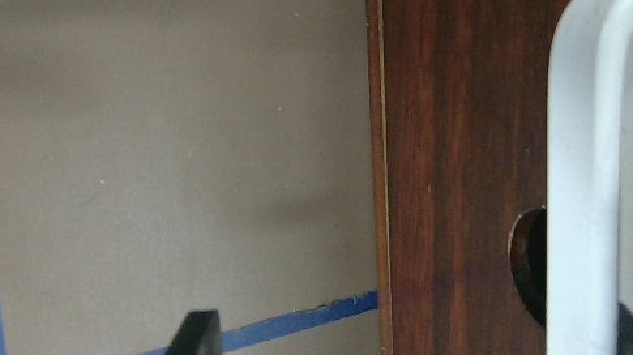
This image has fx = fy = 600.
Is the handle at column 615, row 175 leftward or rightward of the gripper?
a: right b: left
a
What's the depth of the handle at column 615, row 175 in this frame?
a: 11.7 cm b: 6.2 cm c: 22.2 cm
a
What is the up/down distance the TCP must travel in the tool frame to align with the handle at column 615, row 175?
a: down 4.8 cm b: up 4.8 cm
b
